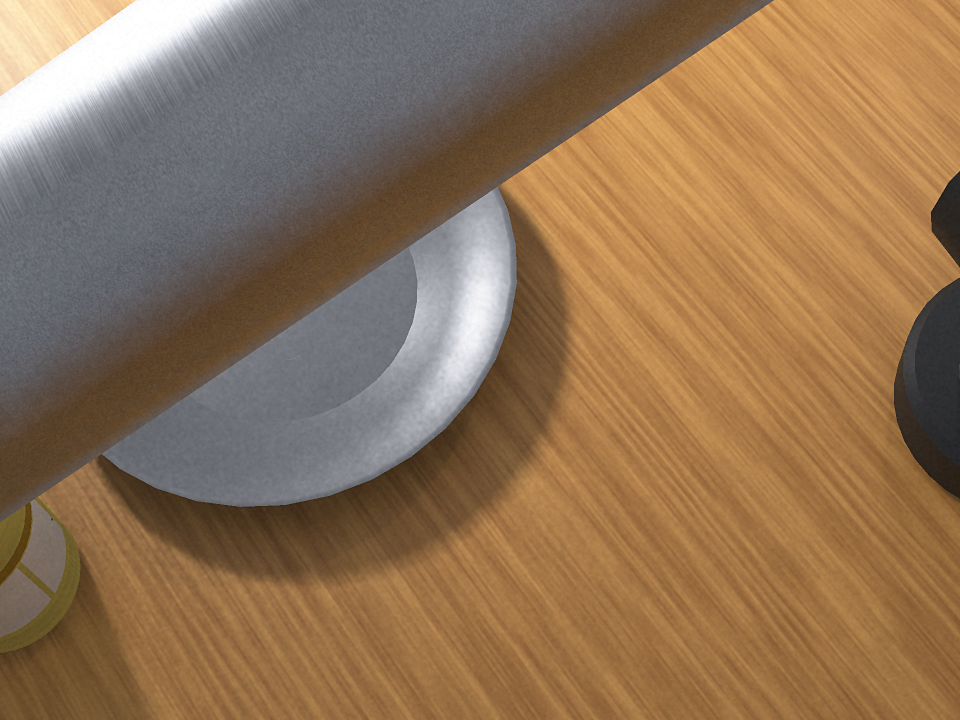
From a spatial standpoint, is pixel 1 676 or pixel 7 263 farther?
pixel 1 676

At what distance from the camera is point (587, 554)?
668mm

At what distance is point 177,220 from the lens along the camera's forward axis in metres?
0.250

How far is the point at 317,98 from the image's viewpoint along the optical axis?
0.807 feet

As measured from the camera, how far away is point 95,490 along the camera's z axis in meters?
0.699

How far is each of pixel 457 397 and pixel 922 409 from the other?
186mm

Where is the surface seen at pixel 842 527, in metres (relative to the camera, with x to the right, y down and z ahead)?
(0.147, 0.068, 0.663)

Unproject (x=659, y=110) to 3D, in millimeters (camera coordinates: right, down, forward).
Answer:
(83, -115, 755)

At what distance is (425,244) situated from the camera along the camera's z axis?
2.388 ft

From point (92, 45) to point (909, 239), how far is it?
519 mm

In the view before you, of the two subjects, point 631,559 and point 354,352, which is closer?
point 631,559

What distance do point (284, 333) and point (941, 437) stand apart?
28.0 cm

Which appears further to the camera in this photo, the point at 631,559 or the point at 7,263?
the point at 631,559

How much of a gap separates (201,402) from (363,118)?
47.4 cm

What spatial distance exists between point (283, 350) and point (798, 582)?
24.0 cm

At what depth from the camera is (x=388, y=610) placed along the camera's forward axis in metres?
0.665

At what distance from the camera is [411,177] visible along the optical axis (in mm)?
256

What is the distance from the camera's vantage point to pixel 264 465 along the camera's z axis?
0.682 metres

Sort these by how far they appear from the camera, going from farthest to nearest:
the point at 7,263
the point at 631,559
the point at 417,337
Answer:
the point at 417,337, the point at 631,559, the point at 7,263

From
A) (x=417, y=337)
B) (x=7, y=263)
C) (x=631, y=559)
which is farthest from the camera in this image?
(x=417, y=337)

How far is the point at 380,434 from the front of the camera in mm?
682

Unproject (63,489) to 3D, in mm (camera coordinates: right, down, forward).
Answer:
(-178, 55, 700)

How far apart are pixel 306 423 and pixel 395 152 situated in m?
0.454
